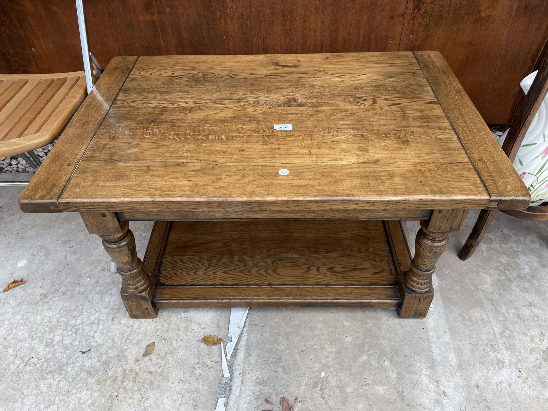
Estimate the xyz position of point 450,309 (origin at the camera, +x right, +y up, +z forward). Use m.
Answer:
(0.69, -0.41, 1.56)

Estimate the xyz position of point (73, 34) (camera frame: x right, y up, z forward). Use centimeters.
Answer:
(-103, 88, 205)

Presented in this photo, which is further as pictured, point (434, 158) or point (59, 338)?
point (59, 338)

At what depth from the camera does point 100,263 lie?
5.81ft

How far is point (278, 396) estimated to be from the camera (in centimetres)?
132

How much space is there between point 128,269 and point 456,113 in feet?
4.05

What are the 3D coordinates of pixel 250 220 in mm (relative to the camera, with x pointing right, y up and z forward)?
(-103, -67, 1765)

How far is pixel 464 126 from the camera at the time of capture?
1.30 m

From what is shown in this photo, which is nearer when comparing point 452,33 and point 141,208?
point 141,208

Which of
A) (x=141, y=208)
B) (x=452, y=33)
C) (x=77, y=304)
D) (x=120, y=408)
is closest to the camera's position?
(x=141, y=208)

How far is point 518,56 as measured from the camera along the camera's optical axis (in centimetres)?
201

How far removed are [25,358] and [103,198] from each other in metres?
0.80

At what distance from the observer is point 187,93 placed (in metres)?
1.49

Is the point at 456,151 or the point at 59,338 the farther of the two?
the point at 59,338

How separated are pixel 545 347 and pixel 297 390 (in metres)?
0.91

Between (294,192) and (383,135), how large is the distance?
0.40 m

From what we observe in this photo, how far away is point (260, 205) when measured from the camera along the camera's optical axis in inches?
42.7

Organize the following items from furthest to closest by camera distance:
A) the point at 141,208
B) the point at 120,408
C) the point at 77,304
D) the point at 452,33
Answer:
the point at 452,33 → the point at 77,304 → the point at 120,408 → the point at 141,208

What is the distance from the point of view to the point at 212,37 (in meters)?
2.02

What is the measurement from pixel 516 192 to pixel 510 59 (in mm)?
1312

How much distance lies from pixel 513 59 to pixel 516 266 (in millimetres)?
1060

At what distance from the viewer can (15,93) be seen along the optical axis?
1.75 metres

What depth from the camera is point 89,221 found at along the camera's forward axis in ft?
3.90
